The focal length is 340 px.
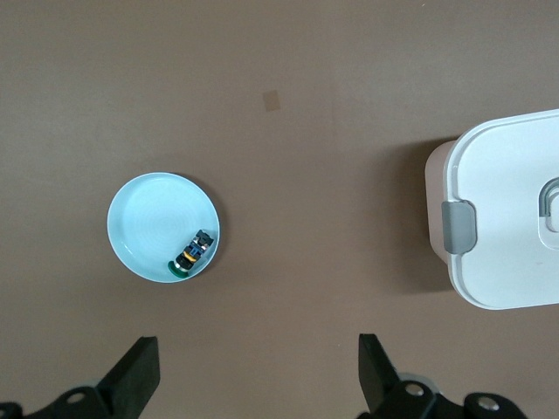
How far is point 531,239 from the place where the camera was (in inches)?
15.88

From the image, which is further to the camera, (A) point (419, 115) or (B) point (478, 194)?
(A) point (419, 115)

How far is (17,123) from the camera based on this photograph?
1.799ft

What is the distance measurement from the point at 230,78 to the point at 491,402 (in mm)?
529

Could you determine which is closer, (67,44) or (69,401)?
(69,401)

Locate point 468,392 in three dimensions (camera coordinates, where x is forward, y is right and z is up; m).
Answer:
(0.609, 0.339, -0.326)

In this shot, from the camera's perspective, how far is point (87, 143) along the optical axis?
551 millimetres

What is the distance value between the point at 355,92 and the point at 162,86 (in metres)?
0.30

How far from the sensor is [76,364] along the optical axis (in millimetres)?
620

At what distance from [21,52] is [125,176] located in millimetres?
246

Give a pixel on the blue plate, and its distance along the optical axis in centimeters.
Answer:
[144,214], 56.7 centimeters

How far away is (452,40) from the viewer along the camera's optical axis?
0.51 metres

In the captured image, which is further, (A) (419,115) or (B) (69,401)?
(A) (419,115)

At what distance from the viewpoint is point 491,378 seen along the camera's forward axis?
1.986 ft

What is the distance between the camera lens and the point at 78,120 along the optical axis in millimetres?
545

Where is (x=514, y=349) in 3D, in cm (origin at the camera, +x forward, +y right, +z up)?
(59.5, 41.1, -24.2)

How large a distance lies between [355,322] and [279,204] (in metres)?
0.25

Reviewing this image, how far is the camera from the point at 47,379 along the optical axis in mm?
627
